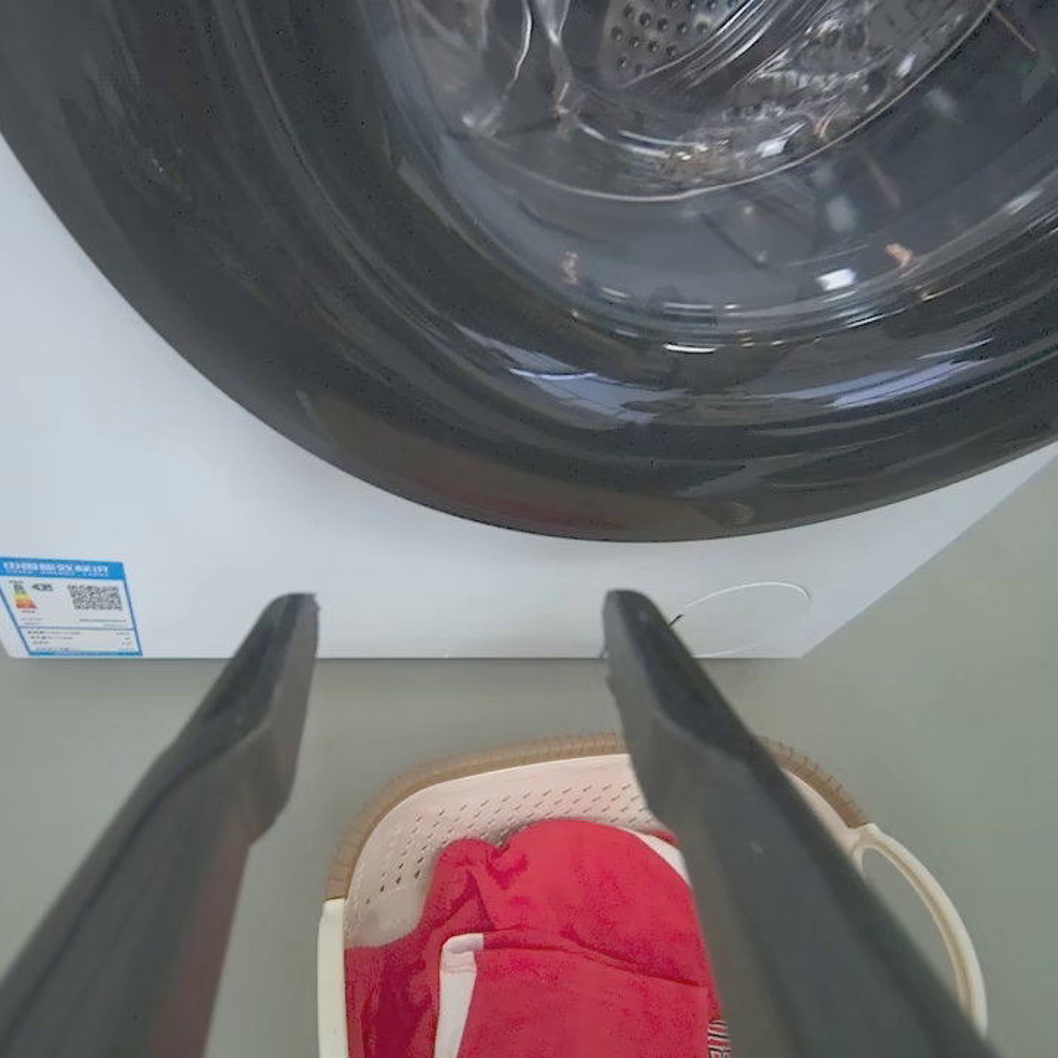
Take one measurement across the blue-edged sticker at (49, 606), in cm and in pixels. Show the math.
Real span ≈ 6.3 cm
Edge pixels: (5, 606), (131, 606)
Span in pixels = 131 - 5 = 126 px
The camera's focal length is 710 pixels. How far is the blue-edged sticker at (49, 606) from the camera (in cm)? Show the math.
Distance = focal length × real span / span in pixels = 710 × 6.3 / 126 = 35.5 cm
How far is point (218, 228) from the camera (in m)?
0.201
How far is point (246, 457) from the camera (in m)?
0.303
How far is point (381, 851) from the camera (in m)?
0.343
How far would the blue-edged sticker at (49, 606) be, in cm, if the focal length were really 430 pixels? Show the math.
Distance = focal length × real span / span in pixels = 430 × 6.3 / 126 = 21.5 cm
